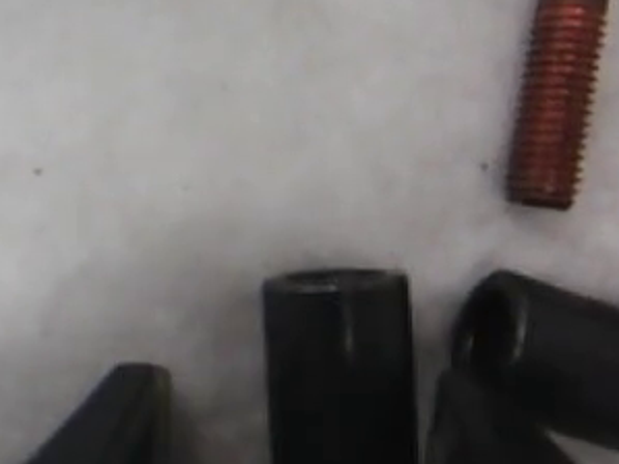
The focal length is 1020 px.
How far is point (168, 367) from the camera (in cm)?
12.5
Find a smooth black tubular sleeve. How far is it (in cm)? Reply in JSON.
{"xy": [342, 421], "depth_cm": 11.4}
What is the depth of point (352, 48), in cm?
13.2
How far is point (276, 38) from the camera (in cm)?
13.0
